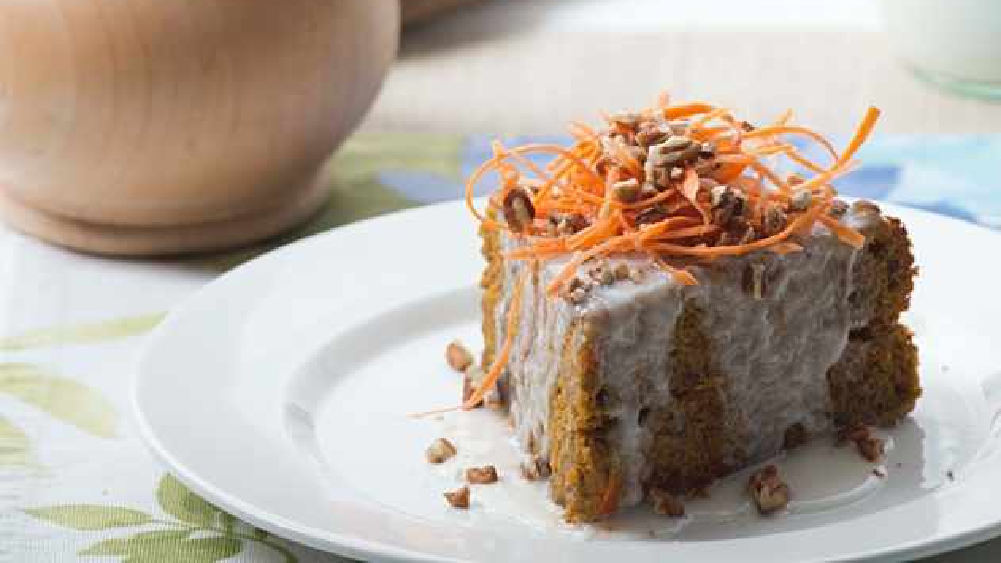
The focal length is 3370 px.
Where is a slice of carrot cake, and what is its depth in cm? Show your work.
Pixel: (686, 303)
Endpoints: (483, 325), (911, 278)
Size in the image = √((911 − 483)² + (325 − 278)²) = 431 px
True size ≈ 9.6 cm
Distance = focal length × true size / size in the image = 3370 × 9.6 / 431 = 75.1 cm
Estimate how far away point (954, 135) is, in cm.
94.4
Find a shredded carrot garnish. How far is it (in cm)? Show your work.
Pixel: (665, 192)
Endpoints: (478, 218), (852, 167)
Size in the image = √((852 − 478)² + (218 − 167)²) = 377 px
True size ≈ 8.5 cm
Distance = focal length × true size / size in the image = 3370 × 8.5 / 377 = 76.0 cm
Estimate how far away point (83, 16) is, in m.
0.837
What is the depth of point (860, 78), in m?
0.995
